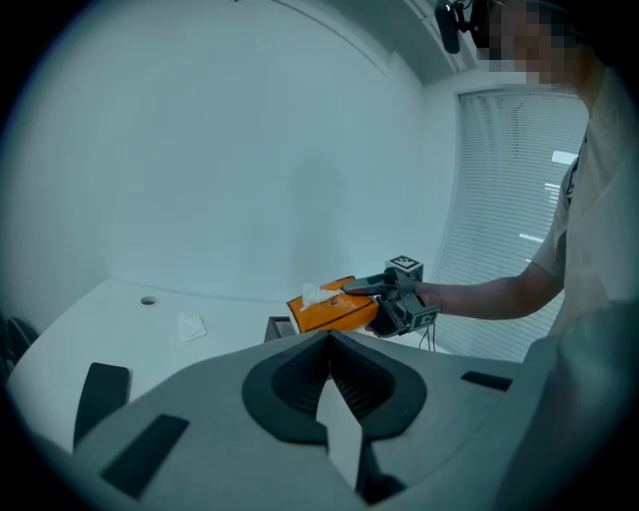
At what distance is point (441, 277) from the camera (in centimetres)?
70.9

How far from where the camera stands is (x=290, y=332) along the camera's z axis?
0.314 m

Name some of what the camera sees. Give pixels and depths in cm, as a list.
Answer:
- container (278,326): 32.0 cm
- packet (328,307): 25.9 cm

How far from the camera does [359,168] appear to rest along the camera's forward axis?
646 mm

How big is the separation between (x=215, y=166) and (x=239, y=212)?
0.546 ft

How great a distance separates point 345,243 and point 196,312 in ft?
2.119

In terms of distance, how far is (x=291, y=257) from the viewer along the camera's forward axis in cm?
58.9

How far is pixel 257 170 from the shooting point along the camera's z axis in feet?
1.442

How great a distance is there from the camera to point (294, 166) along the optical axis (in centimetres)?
49.9

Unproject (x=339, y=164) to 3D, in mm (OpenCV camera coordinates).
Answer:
(68, -397, 591)

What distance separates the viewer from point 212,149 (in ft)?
1.132

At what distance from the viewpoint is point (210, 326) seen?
1.124 ft

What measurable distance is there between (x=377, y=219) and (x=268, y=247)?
1.886 feet

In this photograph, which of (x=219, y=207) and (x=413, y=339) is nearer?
(x=219, y=207)

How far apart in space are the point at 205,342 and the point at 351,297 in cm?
36.9

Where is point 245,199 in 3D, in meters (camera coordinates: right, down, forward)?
(-0.259, -0.188, 0.447)

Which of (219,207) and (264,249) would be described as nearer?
(219,207)

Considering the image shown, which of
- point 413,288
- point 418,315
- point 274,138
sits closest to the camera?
point 418,315
